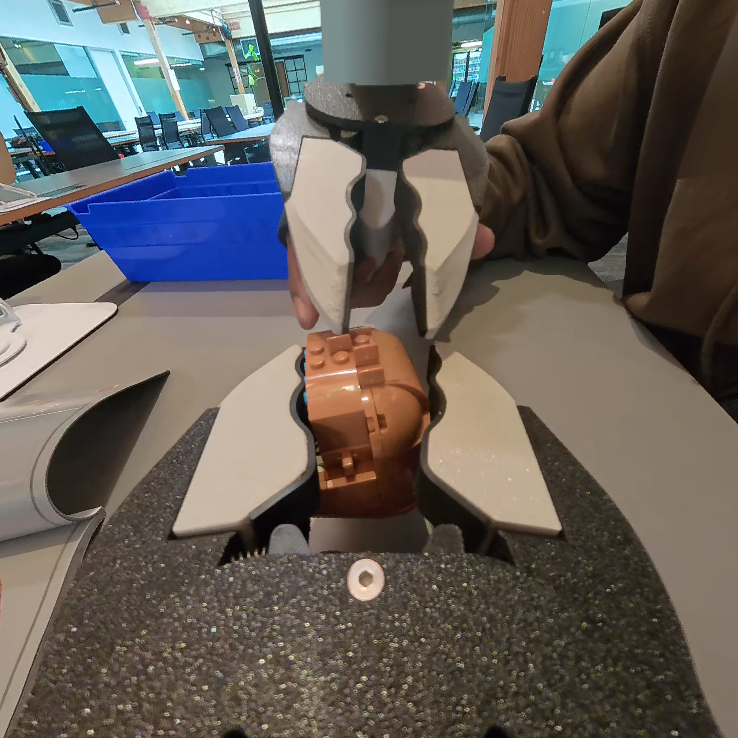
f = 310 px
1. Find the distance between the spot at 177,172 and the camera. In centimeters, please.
About 258.0 cm.
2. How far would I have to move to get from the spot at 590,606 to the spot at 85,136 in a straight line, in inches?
About 145.5 in.
